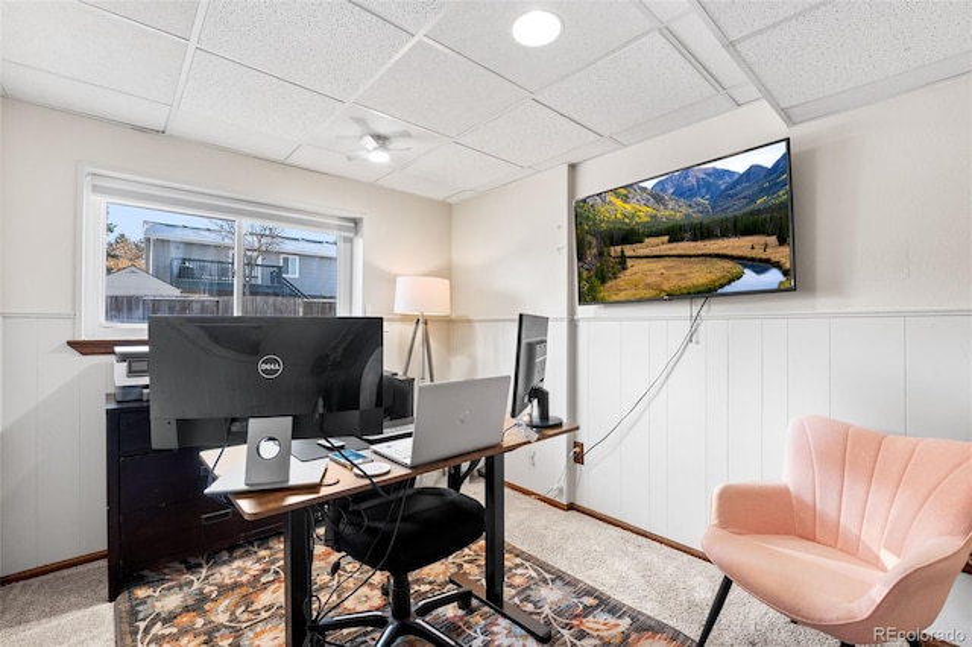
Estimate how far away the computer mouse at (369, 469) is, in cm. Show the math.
Endpoints: (353, 472), (391, 466)
Real size ≈ 12.0 cm
Size in the image = √((391 − 353)² + (472 − 466)²) = 38 px
Focal length ≈ 450 px
Distance from the camera = focal length × real size ÷ size in the image = 450 × 12.0 ÷ 38 = 142.1 cm
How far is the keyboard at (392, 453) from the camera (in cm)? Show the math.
Endpoints: (370, 448), (412, 448)
Real size ≈ 14.3 cm
Size in the image = 412 − 370 = 42 px
Distance from the camera = focal length × real size ÷ size in the image = 450 × 14.3 ÷ 42 = 153.2 cm
